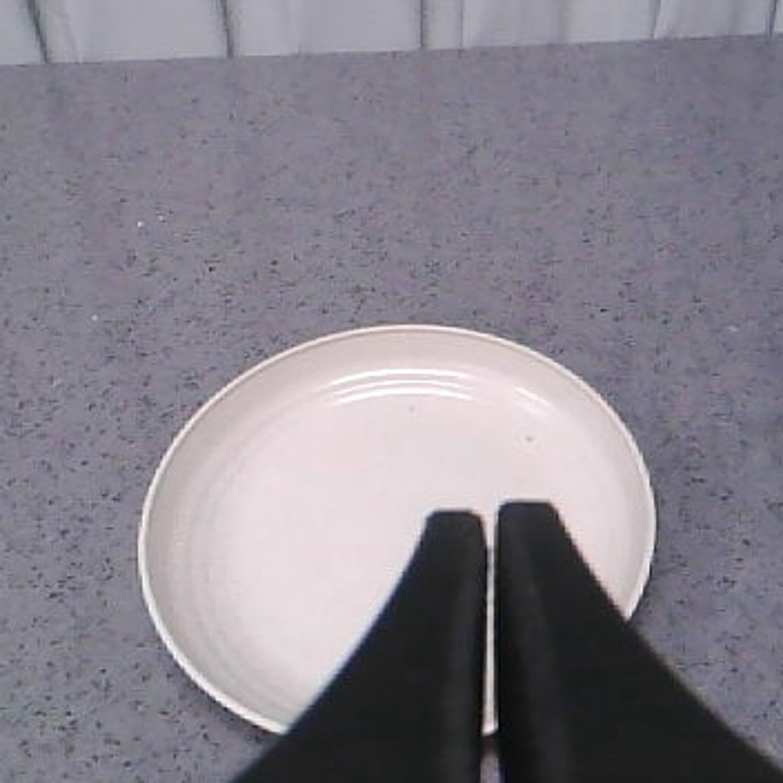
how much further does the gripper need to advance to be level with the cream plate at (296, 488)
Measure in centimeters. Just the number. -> 30
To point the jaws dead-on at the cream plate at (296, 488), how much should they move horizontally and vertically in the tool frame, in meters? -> 0.07 left, 0.17 down
